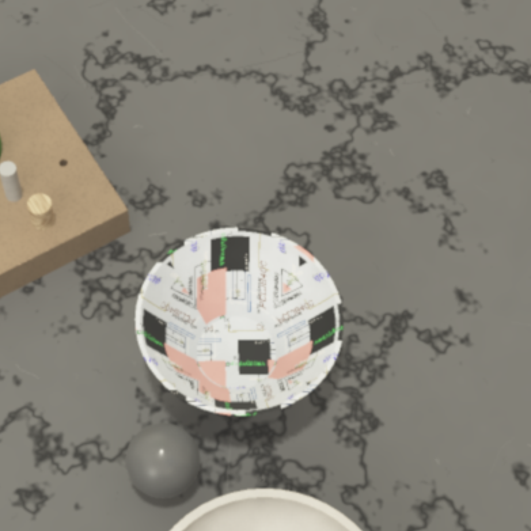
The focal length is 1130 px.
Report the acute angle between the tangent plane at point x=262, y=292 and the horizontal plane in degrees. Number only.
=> 55
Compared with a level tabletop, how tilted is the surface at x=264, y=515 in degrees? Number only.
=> 51
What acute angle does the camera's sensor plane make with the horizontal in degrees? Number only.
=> 29
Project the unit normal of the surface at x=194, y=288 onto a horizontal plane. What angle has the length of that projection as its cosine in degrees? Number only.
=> 35
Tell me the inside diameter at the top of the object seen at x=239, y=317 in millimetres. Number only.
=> 115
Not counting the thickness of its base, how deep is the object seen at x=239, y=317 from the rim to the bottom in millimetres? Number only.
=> 49
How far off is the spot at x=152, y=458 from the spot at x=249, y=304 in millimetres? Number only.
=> 127
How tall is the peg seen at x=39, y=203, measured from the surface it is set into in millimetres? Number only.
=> 20
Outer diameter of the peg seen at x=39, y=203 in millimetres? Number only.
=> 15
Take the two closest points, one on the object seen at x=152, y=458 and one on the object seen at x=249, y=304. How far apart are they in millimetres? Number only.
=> 19
